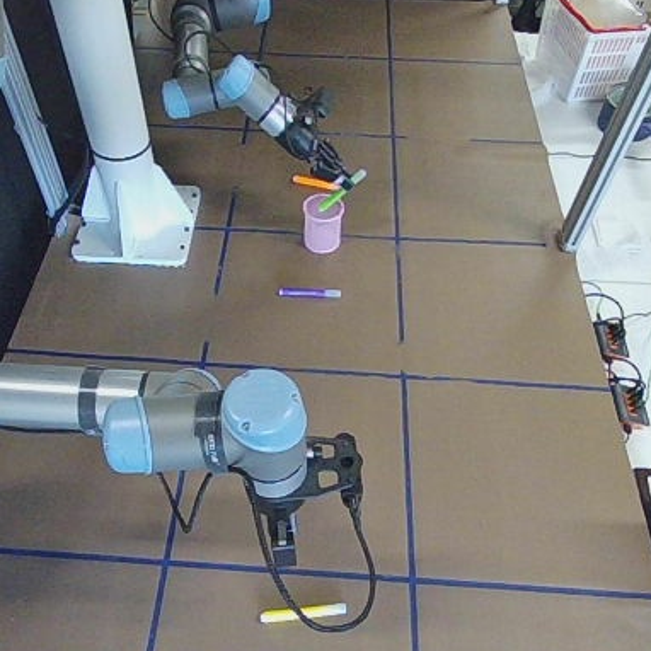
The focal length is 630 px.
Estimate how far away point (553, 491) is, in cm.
109.5
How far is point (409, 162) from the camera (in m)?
1.629
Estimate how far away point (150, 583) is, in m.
1.004
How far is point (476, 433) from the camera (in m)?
1.163
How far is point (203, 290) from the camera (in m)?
1.368
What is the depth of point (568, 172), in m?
1.770
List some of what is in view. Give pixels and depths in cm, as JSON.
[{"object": "blue pot with handle", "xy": [650, 130], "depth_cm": 176.7}, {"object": "aluminium frame post", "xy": [607, 162], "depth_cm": 124.4}, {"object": "purple highlighter pen", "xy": [285, 292], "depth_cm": 135.7}]
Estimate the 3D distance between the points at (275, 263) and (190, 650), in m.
0.830
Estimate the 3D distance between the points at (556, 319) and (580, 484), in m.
0.384
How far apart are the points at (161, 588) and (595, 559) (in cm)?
70.5
